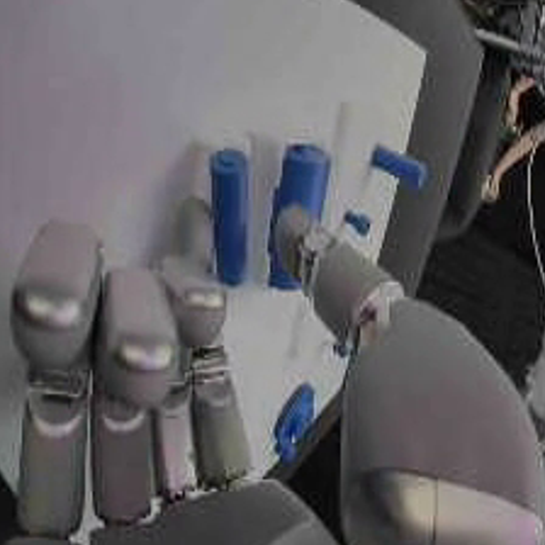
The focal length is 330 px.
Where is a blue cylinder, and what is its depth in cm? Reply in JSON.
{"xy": [227, 169], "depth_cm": 11.9}
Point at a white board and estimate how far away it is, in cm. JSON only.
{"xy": [20, 66], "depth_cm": 7.0}
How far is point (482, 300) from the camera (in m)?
1.939
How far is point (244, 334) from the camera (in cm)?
20.9
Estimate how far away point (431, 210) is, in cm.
52.6
